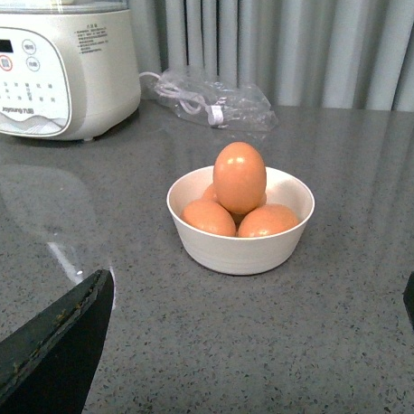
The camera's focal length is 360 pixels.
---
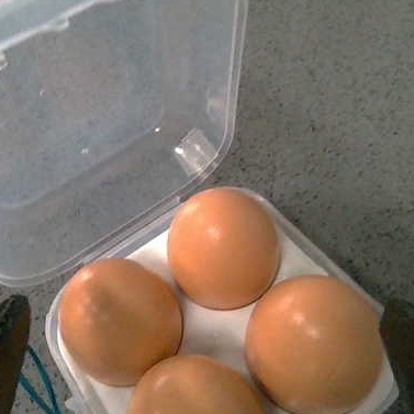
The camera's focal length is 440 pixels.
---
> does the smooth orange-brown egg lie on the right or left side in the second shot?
left
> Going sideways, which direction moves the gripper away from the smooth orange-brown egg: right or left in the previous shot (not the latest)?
left
